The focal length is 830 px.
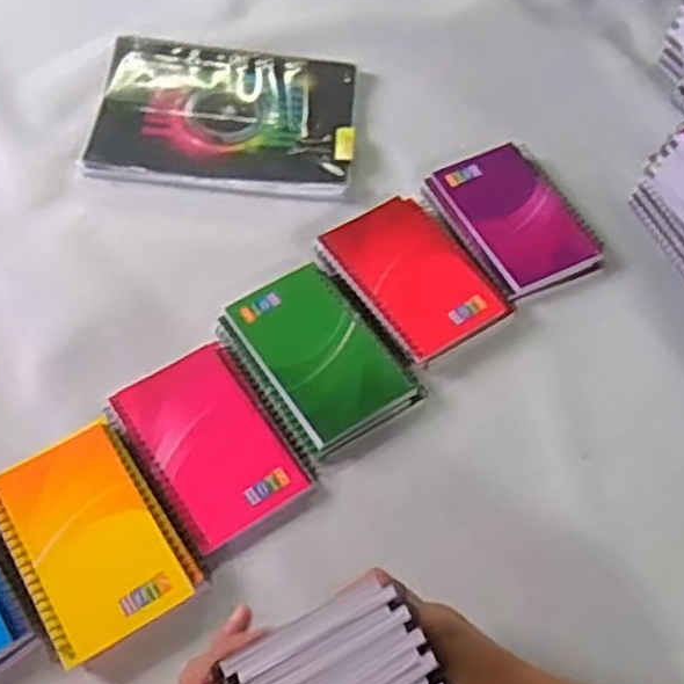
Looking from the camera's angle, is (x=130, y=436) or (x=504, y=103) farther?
(x=504, y=103)

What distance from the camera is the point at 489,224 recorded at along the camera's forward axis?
64.7 centimetres

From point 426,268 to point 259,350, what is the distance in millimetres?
140

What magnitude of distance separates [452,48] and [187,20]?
0.247m

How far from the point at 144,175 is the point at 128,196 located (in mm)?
24

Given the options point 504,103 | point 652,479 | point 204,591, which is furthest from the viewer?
point 504,103

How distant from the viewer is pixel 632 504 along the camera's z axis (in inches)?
22.18

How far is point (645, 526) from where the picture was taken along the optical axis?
1.825 feet

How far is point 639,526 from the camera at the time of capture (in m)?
0.557

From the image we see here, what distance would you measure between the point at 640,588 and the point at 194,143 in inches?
18.80

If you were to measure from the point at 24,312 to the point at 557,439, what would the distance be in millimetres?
393

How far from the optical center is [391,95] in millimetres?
731

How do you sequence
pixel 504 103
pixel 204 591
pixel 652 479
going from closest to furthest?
1. pixel 204 591
2. pixel 652 479
3. pixel 504 103

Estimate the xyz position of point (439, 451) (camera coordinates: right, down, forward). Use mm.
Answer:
(67, 75, 565)

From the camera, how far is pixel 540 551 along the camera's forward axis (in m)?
0.541

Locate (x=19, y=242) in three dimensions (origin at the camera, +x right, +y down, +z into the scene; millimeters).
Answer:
(-249, -76, 636)

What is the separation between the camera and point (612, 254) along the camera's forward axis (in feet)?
2.153

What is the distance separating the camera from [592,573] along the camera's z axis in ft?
1.755

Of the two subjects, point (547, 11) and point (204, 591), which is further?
point (547, 11)

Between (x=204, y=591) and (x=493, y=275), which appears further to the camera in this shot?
(x=493, y=275)

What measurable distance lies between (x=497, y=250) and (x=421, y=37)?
0.250 metres

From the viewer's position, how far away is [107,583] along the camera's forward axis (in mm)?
488

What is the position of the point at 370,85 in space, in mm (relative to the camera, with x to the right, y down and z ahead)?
(25, -227, 734)
